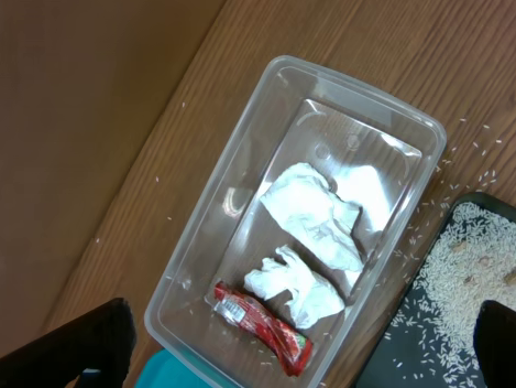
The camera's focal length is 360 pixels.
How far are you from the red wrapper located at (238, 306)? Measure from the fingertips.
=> 13.9 in
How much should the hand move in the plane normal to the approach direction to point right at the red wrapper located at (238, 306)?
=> left by 3.1 in, then down by 9.1 in
